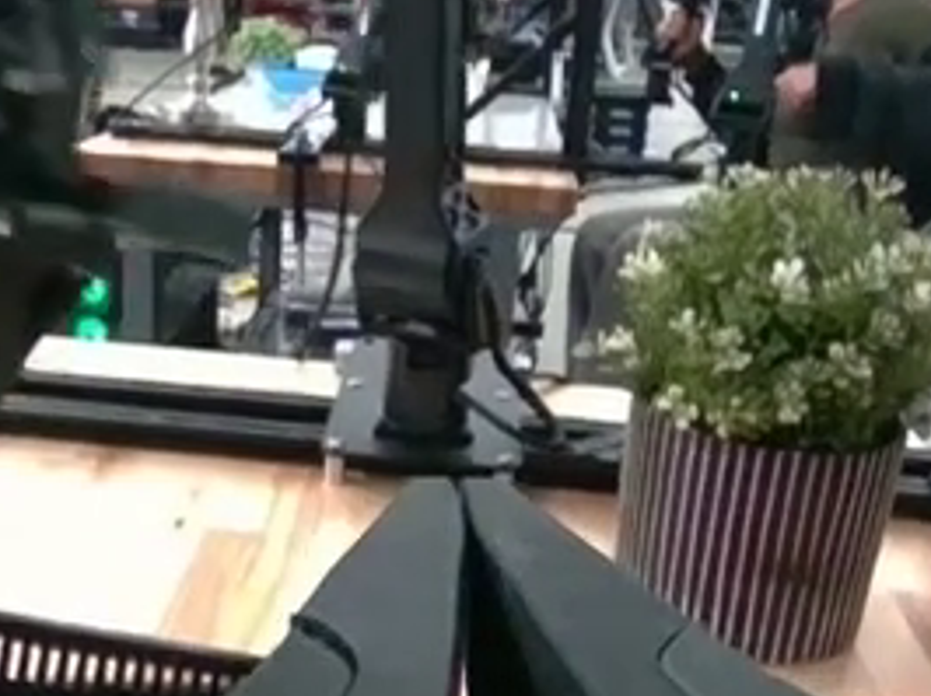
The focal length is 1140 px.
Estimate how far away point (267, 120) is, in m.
1.972
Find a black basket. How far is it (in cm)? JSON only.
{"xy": [22, 690], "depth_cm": 46.1}
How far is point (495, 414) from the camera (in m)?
0.756
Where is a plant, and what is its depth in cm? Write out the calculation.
Position in the image: (785, 341)
Edge pixels: (774, 446), (802, 168)
Apparent span = √((802 - 774)² + (446 - 168)²) = 279 px
Actual span ≈ 13.3 cm
Distance from the camera = focal length · actual span / apparent span = 1140 · 13.3 / 279 = 54.3 cm
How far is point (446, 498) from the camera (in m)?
0.100
